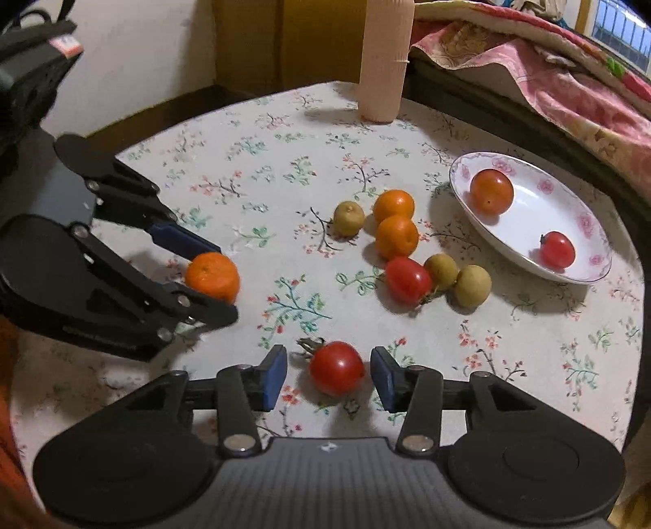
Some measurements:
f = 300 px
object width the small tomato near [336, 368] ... 2.5 cm
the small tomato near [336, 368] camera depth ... 12.8 cm
